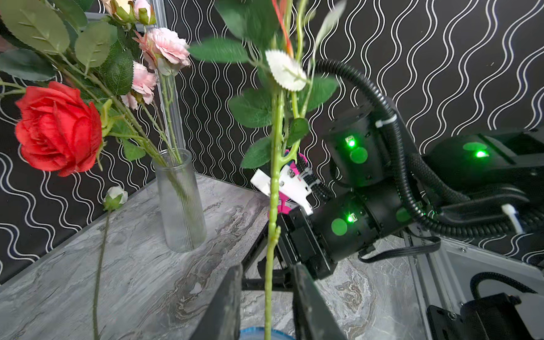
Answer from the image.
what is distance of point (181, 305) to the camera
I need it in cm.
That's 36.9 cm.

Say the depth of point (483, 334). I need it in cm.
Around 26.0 cm.

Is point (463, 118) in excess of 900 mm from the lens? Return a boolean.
false

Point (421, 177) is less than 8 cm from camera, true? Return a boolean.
false

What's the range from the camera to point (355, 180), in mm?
That's 196 mm.

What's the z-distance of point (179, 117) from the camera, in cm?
Estimated at 67.5 cm.

